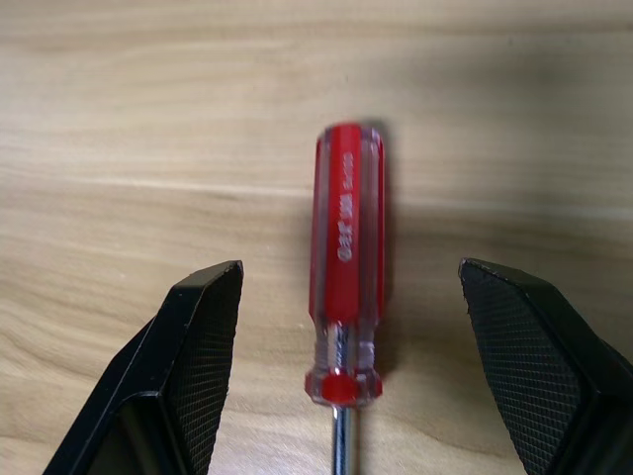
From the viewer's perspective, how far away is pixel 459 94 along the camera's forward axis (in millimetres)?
150

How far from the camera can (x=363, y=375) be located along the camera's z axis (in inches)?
4.57

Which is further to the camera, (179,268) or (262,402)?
(179,268)

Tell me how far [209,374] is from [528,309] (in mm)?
62

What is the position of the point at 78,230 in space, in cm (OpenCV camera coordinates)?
(-10.6, -0.4, 17.5)

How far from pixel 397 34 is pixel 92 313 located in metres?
0.17

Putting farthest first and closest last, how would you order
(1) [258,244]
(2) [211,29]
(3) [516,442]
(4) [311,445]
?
(2) [211,29], (1) [258,244], (4) [311,445], (3) [516,442]

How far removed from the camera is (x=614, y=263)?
121mm

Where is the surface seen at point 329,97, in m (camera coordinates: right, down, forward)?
(0.007, -0.059, 0.163)

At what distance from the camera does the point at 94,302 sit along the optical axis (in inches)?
6.42

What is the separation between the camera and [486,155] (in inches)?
5.53

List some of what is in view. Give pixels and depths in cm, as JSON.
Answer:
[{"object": "slim red-handled screwdriver", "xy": [344, 277], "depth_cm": 12.2}]

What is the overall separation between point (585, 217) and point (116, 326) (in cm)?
17.8

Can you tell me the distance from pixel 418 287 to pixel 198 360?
0.09m

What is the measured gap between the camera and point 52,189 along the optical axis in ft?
0.61

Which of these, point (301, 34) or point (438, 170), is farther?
point (301, 34)

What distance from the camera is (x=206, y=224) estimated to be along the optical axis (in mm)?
160

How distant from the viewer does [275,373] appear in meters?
0.14
